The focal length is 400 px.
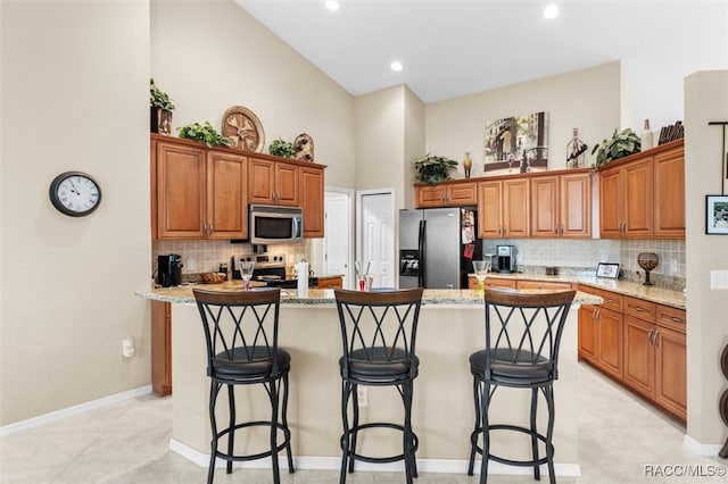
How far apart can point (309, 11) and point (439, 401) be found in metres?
4.44

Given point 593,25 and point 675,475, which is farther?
point 593,25

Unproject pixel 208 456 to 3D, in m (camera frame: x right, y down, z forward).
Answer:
(-0.97, 1.34, 2.50)

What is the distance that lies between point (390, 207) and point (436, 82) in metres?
1.90

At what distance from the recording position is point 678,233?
3.35 m

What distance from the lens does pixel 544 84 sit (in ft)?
17.7

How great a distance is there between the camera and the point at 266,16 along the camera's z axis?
4938 mm

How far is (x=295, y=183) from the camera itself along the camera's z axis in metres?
5.06

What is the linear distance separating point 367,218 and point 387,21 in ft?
8.95

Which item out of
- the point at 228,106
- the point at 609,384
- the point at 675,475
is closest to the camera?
the point at 675,475

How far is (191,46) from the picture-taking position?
4348 millimetres

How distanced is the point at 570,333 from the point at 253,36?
485 centimetres

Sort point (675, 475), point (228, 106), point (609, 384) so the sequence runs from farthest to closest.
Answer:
point (228, 106)
point (609, 384)
point (675, 475)

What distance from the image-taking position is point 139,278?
3.69 m

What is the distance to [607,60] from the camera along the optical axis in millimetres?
4820

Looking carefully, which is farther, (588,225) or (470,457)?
(588,225)

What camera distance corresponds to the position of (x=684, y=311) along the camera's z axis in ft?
9.48

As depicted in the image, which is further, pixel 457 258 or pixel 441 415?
pixel 457 258

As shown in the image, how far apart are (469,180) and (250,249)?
3139 mm

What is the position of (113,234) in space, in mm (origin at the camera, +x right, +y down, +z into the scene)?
(-2205, -65, 3506)

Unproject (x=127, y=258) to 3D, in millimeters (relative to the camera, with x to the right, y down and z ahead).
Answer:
(-2133, 149, 3604)

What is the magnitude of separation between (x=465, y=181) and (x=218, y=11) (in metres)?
3.76

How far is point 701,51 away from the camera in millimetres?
4090
